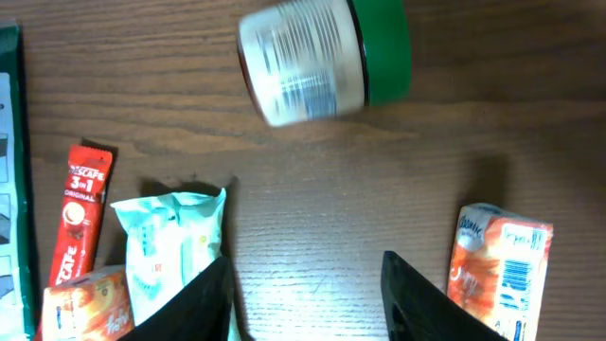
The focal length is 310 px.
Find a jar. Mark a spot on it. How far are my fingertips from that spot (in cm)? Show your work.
Where the fingertips would meet: at (299, 282), depth ≈ 9.5 cm
Jar: at (325, 47), depth ≈ 14.8 cm
Ahead = object depth - fingertip depth = 14.8 - 9.5 = 5.3 cm
Right of the fingertips ≈ 1.2 cm
Down from the fingertips ≈ -9.3 cm
Distance = √(ahead² + right² + down²) = √(5.3² + 1.2² + (-9.3)²) = 10.8 cm
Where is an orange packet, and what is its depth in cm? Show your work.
Pixel: (504, 240)
Edges: (450, 264), (545, 279)
Span in the image = √((545 - 450)² + (279 - 264)²) = 96 px
Physical span ≈ 5.1 cm
Distance from the camera = focal length · physical span / span in the image = 310 · 5.1 / 96 = 16.5 cm
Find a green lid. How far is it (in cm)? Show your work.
Pixel: (383, 77)
Edges: (366, 52), (409, 45)
Span in the image = √((409 - 366)² + (52 - 45)²) = 44 px
Physical span ≈ 2.2 cm
Distance from the camera = focal length · physical span / span in the image = 310 · 2.2 / 44 = 15.5 cm
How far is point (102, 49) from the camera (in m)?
0.240
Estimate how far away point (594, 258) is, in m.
0.192
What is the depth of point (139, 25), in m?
0.236
